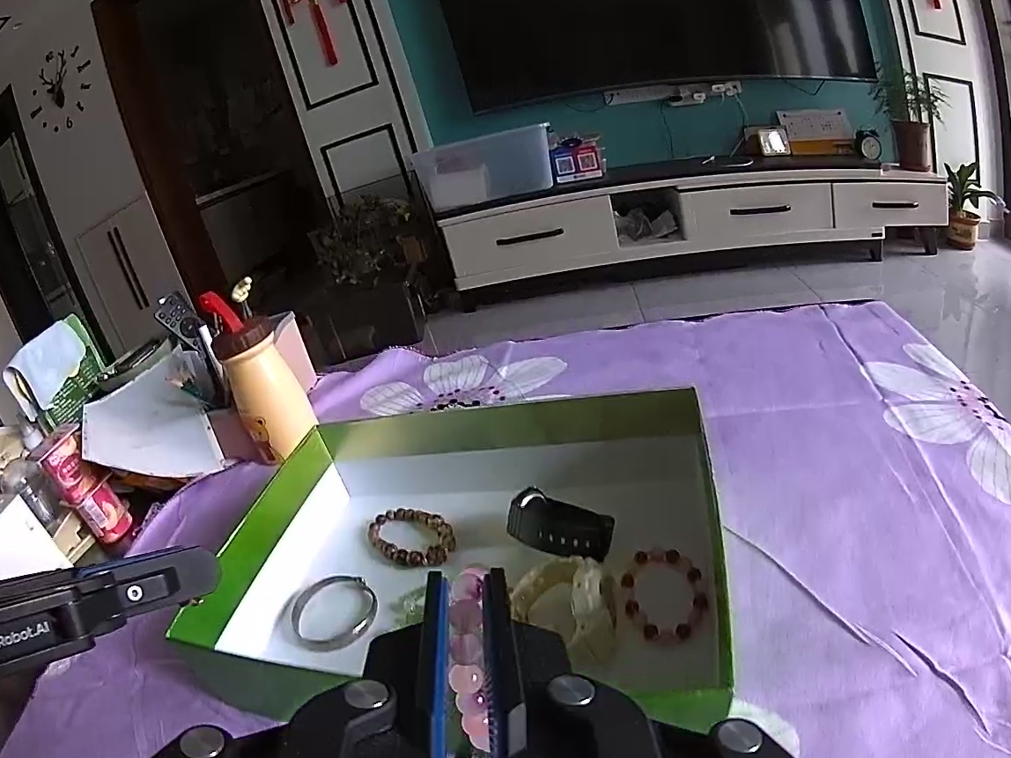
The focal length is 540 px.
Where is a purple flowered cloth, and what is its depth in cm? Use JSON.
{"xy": [884, 637], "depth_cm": 20.6}
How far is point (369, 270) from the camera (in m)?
1.985
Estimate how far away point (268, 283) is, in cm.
320.7
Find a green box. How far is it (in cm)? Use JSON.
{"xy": [625, 454], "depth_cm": 34.7}
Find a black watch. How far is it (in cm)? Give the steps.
Location: (552, 526)
Edge pixels: (509, 508), (610, 547)
Size in pixels = √((610 - 509)² + (547 - 508)²) = 108 px
Actual size ≈ 6.3 cm
Depth = focal length · actual size / size in pixels = 540 · 6.3 / 108 = 31.5 cm
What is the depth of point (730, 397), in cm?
41.3
